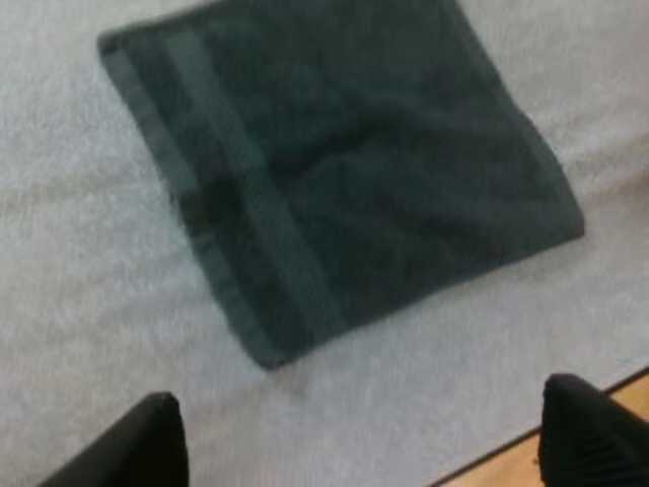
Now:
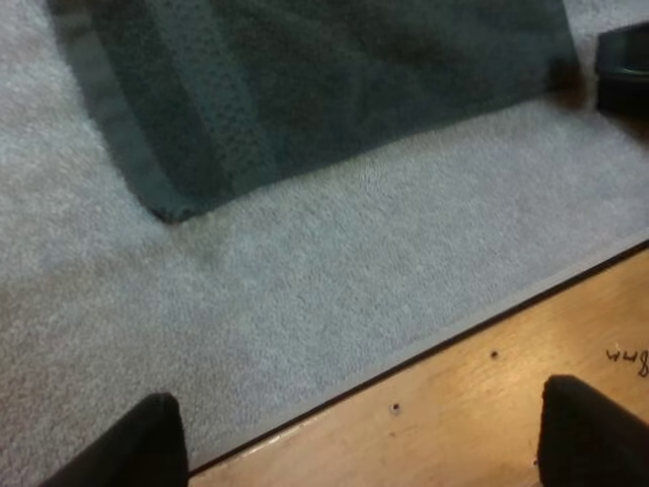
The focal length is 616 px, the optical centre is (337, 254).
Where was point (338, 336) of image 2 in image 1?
[401, 450]
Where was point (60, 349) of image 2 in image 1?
[199, 467]
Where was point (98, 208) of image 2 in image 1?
[222, 364]
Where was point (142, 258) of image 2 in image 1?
[252, 397]
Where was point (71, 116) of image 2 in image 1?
[204, 302]
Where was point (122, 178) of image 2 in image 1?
[237, 342]
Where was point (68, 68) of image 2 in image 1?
[201, 270]
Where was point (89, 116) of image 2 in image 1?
[215, 301]
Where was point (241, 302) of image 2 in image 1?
[324, 427]
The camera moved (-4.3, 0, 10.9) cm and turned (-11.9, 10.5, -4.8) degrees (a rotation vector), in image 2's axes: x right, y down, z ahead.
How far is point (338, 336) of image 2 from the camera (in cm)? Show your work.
Match in image 1: (401, 450)
Lens distortion: small
Without the rotation = (401, 450) rotated by (11.9, -10.5, 4.8) degrees = (276, 316)
Parallax in x = 276 - 338 = -62 px
Pixels from centre = 276 - 337 = -61 px
Depth = (focal length * move right - pixels from centre * move ahead) / parallax = (616 * (-4.3) - (-61) * 10.9) / (-62) = (-2648.8 - (-664.9)) / (-62) = -1983.9 / (-62) = 32.0 cm
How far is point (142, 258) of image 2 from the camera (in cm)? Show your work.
Match in image 1: (252, 397)
Lens distortion: small
Without the rotation = (252, 397) rotated by (11.9, -10.5, 4.8) degrees = (129, 257)
Parallax in x = 129 - 142 = -13 px
Pixels from centre = 129 - 337 = -208 px
Depth = (focal length * move right - pixels from centre * move ahead) / parallax = (616 * (-4.3) - (-208) * 10.9) / (-13) = (-2648.8 - (-2267.2)) / (-13) = -381.6 / (-13) = 29.4 cm
